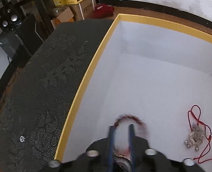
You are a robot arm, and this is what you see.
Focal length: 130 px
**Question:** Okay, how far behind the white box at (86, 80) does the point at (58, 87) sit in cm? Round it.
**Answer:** 13cm

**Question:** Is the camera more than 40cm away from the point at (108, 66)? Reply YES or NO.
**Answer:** NO

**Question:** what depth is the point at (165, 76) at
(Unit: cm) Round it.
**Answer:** 24cm

